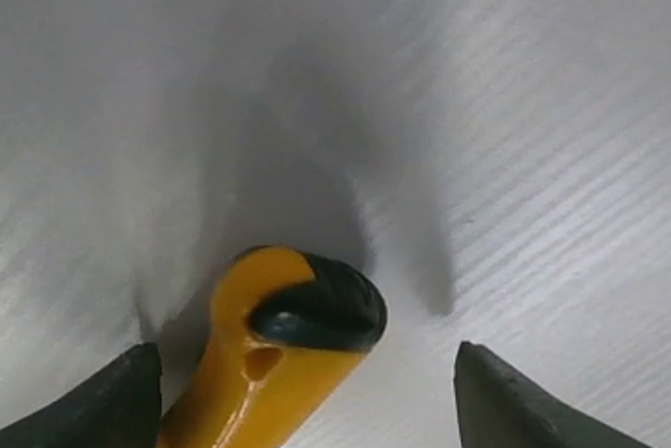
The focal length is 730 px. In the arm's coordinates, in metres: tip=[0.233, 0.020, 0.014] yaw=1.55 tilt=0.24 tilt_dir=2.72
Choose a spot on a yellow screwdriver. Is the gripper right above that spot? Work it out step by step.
Yellow screwdriver: pixel (300, 318)
Where the gripper would land: (307, 359)
Error right in the picture ≈ -0.003 m
Error up in the picture ≈ 0.026 m
Picture right, in the arm's axes = (cos(yaw), sin(yaw)) = (cos(1.55), sin(1.55)) = (0.021, 1.000)
Picture up, in the arm's axes = (-sin(yaw), cos(yaw)) = (-1.000, 0.021)
Move = error right × picture right + error up × picture up = -0.003 × (0.021, 1.000) + 0.026 × (-1.000, 0.021) = (-0.026, -0.002) m
Target = tip + move = (0.233, 0.020) + (-0.026, -0.002) = (0.207, 0.018) m
Distance to move = √((-0.026)² + (-0.002)²) = 0.026 m
Lined up (within 0.02 m)? 0.026 ≥ 0.02, so no
